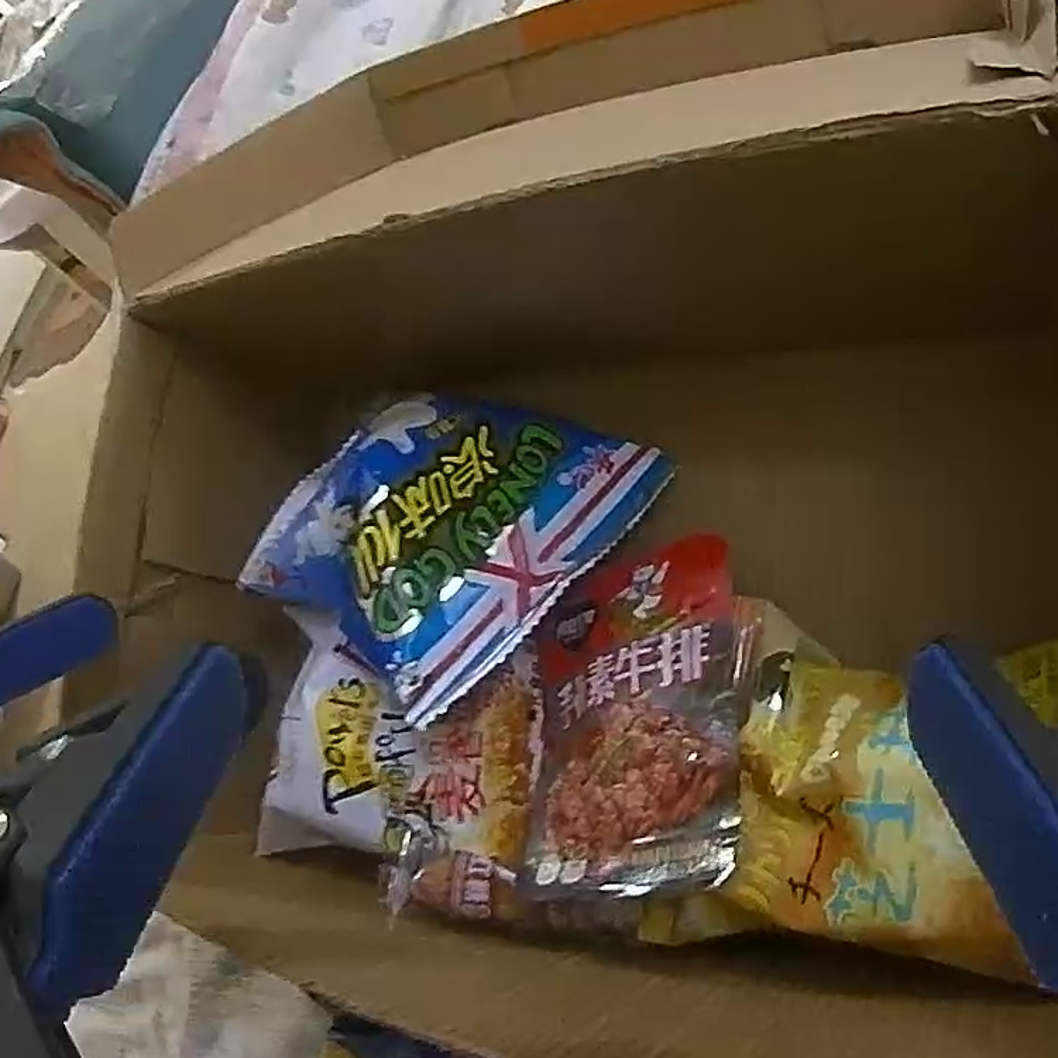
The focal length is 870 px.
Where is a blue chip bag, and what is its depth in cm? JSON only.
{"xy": [440, 533], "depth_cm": 23.5}
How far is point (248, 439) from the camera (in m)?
0.304
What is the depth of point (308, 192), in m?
0.349
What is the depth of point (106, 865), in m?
0.068
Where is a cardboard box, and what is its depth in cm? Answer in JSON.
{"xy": [777, 215], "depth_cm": 18.5}
